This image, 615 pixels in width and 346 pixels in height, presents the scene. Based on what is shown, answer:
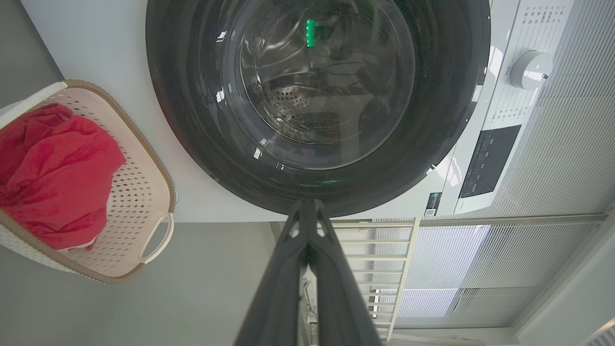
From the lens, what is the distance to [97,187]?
0.360 metres

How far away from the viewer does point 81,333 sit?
0.403 meters

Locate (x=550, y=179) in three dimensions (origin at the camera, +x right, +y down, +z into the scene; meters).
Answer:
(1.516, 0.071, 1.399)

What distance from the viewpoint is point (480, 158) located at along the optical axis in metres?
0.441

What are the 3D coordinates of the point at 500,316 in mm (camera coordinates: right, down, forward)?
(1915, 1493, 2235)

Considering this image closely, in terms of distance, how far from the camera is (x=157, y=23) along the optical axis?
0.993 feet

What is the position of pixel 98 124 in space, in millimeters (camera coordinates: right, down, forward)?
(-357, -74, 380)

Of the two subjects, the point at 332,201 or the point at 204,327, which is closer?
the point at 332,201

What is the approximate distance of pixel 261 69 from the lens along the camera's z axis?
1.327ft

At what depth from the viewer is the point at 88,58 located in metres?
0.366

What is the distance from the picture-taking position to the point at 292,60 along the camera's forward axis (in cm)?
39.3

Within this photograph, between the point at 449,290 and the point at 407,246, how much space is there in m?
0.834

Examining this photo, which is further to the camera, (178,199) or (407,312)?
(407,312)

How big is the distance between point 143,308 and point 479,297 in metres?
2.655

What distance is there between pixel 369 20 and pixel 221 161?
0.327 m

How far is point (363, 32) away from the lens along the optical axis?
0.349 meters

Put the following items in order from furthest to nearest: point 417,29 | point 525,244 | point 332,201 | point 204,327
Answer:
point 525,244 > point 204,327 > point 332,201 > point 417,29

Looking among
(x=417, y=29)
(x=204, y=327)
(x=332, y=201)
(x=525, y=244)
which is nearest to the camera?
(x=417, y=29)

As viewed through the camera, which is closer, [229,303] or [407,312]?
[229,303]

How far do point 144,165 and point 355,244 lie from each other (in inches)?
61.51

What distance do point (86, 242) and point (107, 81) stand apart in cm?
27.3

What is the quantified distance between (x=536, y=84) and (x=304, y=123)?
0.377 meters

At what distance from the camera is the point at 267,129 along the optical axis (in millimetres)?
453
